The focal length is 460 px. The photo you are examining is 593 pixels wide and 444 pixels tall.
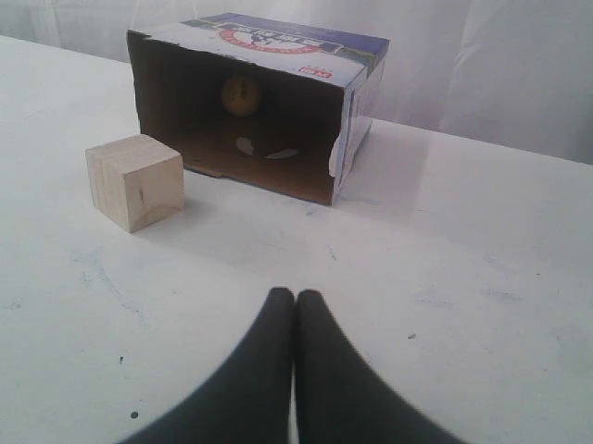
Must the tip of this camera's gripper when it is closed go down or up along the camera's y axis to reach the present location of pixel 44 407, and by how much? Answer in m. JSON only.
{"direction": "down", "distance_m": 0.089}

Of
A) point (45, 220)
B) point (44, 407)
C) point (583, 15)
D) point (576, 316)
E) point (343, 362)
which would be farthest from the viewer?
point (583, 15)

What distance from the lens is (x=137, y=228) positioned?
16.56 inches

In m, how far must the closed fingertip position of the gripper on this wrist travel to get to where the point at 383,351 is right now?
0.23

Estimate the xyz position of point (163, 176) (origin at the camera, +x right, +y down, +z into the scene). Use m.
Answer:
(-0.120, -0.024, 0.417)

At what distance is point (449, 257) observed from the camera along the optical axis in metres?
0.43

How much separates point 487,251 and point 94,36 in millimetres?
842

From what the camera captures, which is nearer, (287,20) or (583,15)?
(583,15)

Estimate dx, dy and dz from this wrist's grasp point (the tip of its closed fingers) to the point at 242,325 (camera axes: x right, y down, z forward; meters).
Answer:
(-0.039, 0.059, 0.219)

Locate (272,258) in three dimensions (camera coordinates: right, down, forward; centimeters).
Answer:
(-2.0, 5.0, 40.7)

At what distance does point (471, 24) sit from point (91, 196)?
57.0 centimetres

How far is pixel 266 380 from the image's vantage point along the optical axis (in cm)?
7.5

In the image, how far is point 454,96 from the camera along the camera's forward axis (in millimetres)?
735

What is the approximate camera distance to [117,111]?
0.65m

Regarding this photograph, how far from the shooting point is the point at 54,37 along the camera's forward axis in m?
0.95

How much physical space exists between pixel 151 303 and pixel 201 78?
1.124 feet

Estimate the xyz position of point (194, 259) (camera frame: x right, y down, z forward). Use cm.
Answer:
(-8.8, 4.9, 39.5)

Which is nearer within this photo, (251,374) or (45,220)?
(251,374)

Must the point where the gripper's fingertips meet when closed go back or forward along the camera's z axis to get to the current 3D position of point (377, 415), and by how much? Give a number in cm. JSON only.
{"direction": "back", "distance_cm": 5.4}

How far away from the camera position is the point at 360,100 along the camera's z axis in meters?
0.50

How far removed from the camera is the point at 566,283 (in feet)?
1.37

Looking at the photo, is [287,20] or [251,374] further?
[287,20]

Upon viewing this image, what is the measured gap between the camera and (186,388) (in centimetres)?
29.1

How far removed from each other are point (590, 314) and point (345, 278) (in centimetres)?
20.6

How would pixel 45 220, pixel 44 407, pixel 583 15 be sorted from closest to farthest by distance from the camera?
pixel 44 407
pixel 45 220
pixel 583 15

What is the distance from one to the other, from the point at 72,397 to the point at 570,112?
72.7 centimetres

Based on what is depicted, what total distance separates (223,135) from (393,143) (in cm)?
23.7
